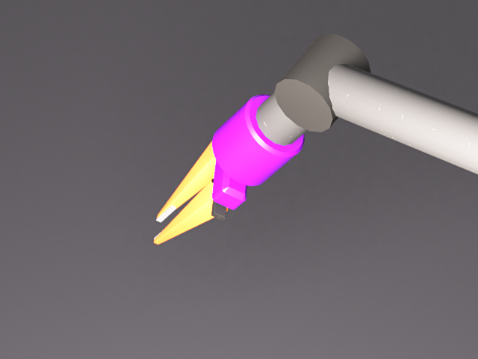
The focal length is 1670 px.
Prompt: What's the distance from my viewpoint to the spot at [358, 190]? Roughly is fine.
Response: about 2.0 metres

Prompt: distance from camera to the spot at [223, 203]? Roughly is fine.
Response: about 1.5 metres

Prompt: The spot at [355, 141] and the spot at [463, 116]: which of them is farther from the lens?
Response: the spot at [355, 141]

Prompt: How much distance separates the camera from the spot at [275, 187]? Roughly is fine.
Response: about 2.0 metres

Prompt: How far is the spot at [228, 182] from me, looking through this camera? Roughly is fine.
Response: about 1.5 metres

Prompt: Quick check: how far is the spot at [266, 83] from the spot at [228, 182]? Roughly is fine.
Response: about 0.6 metres

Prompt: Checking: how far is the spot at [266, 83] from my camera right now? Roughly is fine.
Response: about 2.1 metres

